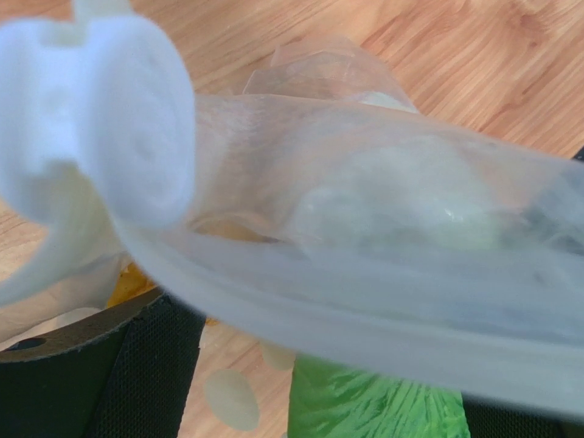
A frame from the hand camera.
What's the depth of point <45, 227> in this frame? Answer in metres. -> About 0.184 metres.
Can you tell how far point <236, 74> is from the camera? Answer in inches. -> About 8.1 inches.
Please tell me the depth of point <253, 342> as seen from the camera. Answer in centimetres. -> About 22.3 centimetres.
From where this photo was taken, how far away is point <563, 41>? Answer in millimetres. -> About 282 millimetres.
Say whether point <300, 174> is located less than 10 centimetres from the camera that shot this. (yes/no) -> No.
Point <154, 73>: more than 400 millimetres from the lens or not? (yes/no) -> No.
